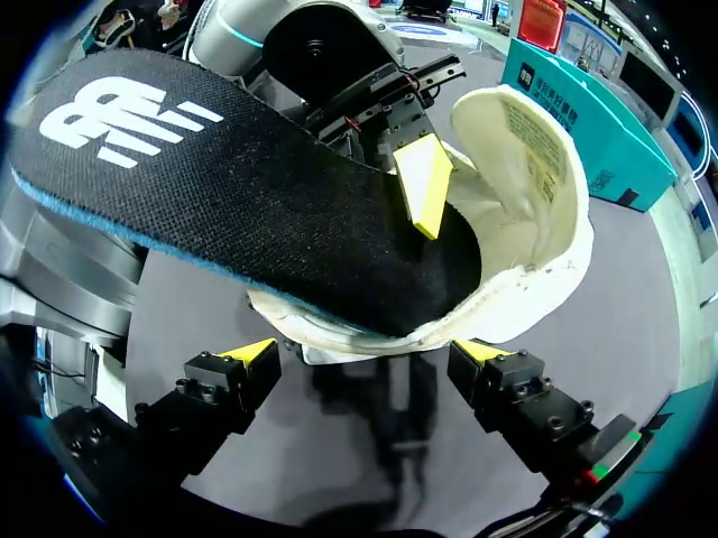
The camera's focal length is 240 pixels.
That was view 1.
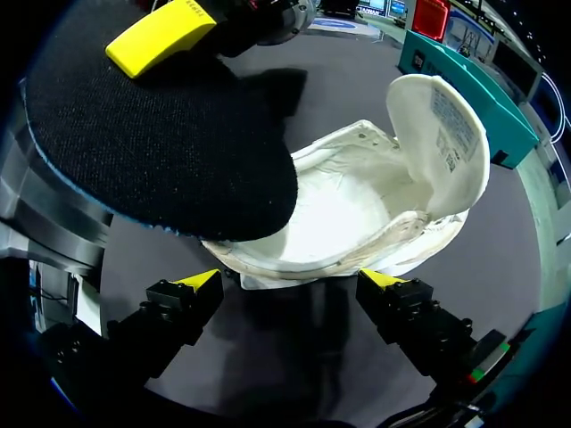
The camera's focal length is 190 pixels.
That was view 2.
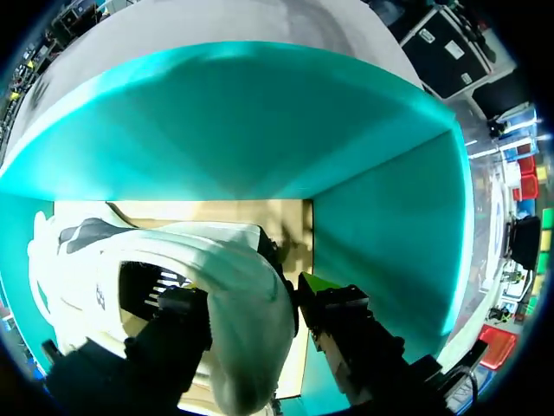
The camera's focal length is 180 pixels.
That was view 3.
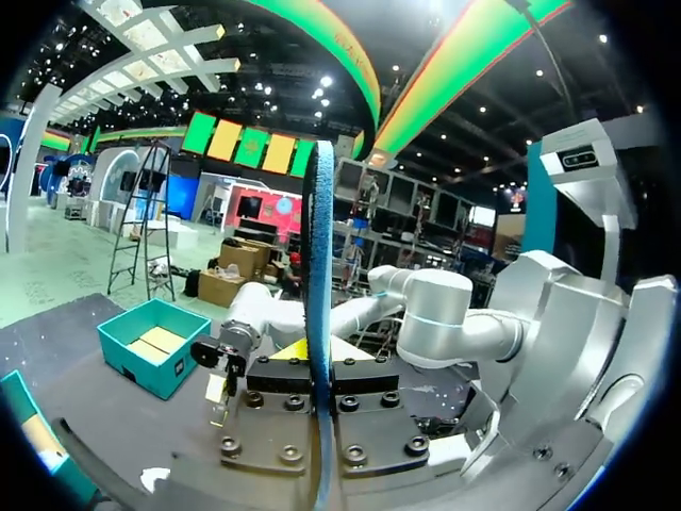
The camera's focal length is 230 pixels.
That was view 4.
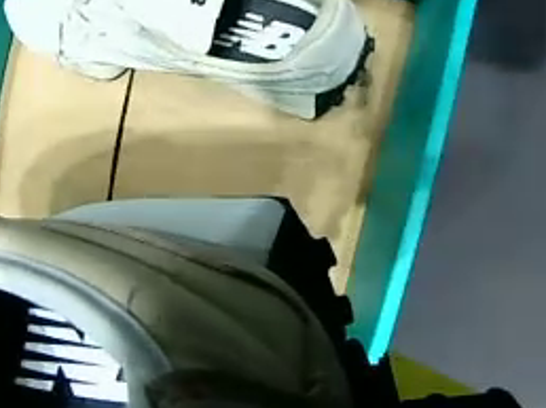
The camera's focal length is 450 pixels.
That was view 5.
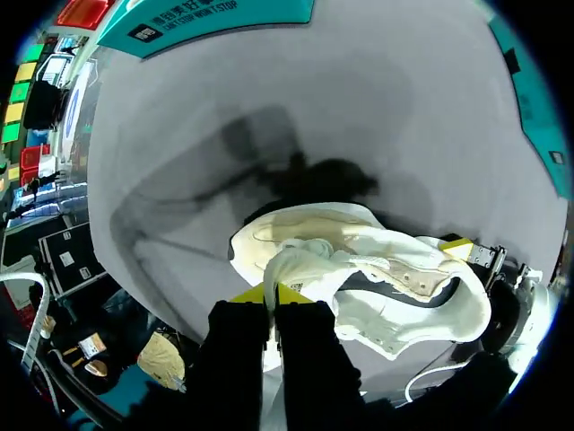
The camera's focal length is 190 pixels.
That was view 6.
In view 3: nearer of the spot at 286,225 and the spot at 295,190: The spot at 295,190
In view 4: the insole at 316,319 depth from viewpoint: 0.081 m
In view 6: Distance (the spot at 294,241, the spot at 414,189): 0.147 m
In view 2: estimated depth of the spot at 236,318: 0.161 m
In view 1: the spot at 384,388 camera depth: 0.163 m
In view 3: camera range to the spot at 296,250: 0.159 m
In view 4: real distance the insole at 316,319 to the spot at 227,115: 8.716 m
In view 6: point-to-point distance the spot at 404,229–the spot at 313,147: 0.140 m
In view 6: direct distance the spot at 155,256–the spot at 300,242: 0.302 m
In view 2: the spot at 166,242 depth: 0.198 m
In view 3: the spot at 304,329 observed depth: 0.157 m
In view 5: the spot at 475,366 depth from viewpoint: 0.370 m
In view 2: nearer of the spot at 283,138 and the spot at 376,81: The spot at 283,138
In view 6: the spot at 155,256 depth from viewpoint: 0.303 m
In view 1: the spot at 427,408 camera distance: 0.153 m
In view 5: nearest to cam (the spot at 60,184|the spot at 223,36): The spot at 223,36
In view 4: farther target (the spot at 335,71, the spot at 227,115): The spot at 227,115
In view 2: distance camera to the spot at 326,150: 0.131 m
